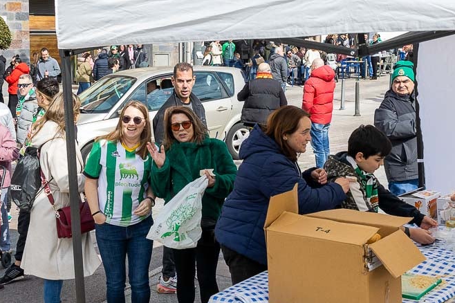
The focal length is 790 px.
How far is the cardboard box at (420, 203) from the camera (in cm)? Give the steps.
Edge pixels: (398, 196), (437, 205)
True size: about 24.3 cm
Apparent size = sqrt((437 - 398)^2 + (205 - 196)^2) = 40 px
Depth = focal length * true size / apparent size = 790 * 24.3 / 40 = 479.9 cm
